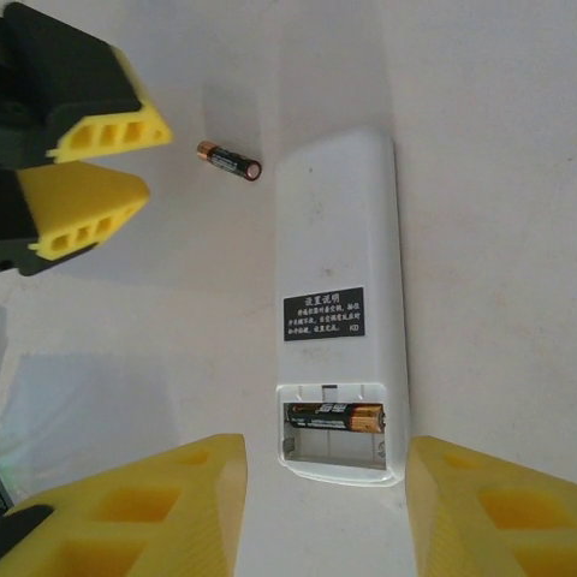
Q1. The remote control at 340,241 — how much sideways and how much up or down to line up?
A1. 5 mm right, 9 mm up

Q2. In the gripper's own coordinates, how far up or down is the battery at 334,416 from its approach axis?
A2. 45 mm down

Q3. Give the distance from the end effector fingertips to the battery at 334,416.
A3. ~77 mm

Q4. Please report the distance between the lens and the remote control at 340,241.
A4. ~175 mm

